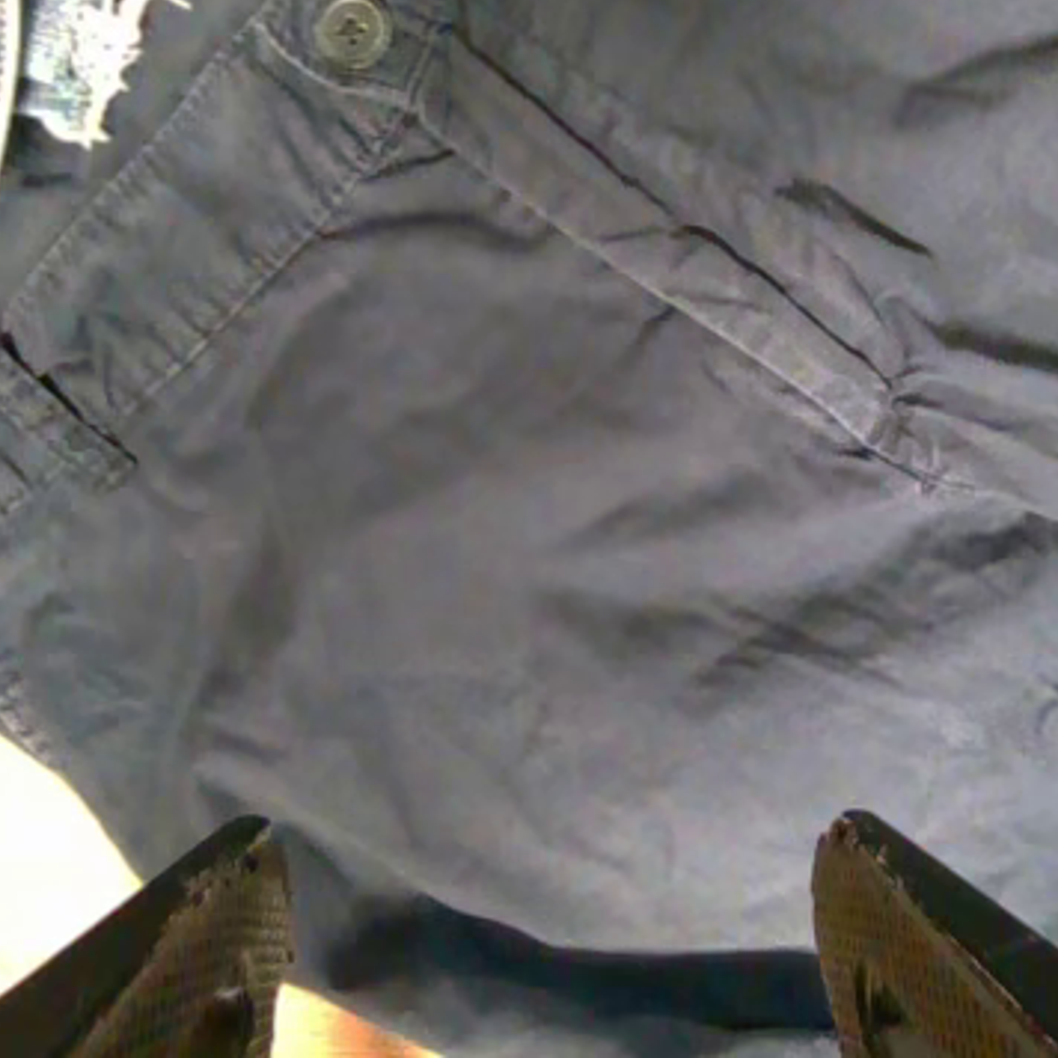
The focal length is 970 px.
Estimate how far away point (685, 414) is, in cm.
25.3
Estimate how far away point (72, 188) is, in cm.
22.8
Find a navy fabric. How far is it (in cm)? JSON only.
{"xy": [676, 423], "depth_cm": 25.3}
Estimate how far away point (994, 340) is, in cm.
25.3
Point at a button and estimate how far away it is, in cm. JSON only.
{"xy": [340, 43], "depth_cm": 22.4}
